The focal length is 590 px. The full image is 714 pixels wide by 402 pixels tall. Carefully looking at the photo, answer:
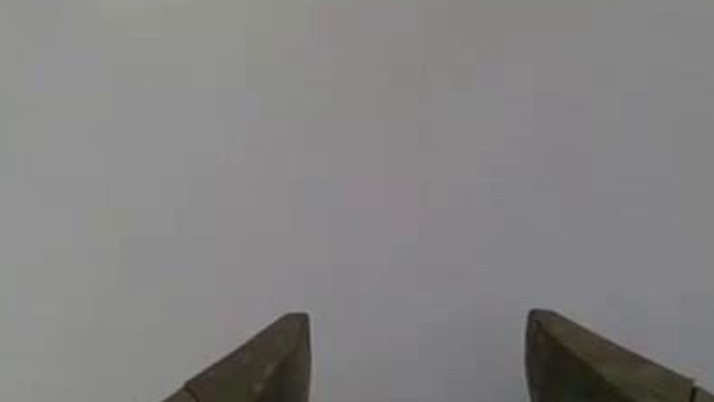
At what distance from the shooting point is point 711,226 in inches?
5.31

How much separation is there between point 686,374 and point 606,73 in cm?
8.8

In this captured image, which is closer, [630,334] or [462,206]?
[630,334]

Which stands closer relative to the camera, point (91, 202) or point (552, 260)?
point (552, 260)

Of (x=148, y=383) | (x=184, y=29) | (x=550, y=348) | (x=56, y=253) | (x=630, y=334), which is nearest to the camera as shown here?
(x=550, y=348)

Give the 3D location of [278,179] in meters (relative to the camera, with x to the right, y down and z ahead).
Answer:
(-0.023, -0.006, 0.176)

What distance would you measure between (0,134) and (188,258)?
0.366 ft

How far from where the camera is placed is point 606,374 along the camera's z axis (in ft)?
0.250

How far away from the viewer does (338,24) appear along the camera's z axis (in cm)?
21.1

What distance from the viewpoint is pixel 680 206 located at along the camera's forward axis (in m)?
0.139

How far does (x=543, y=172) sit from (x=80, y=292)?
0.441 feet

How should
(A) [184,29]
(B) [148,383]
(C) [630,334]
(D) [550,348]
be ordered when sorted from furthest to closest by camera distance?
(A) [184,29] > (B) [148,383] > (C) [630,334] > (D) [550,348]

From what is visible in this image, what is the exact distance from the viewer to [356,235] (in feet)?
0.517

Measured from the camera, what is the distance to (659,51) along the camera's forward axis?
16.9 centimetres

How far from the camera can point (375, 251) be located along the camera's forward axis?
153mm

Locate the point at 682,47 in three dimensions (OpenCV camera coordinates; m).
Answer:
(0.091, -0.043, 0.167)

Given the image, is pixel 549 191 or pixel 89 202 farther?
pixel 89 202

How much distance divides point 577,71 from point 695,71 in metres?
0.030

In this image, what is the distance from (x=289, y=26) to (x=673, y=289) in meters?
0.154

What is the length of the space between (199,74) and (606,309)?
0.156 m

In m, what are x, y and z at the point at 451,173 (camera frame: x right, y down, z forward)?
(0.026, -0.007, 0.162)

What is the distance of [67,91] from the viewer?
0.230m

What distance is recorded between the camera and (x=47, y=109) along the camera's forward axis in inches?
8.90
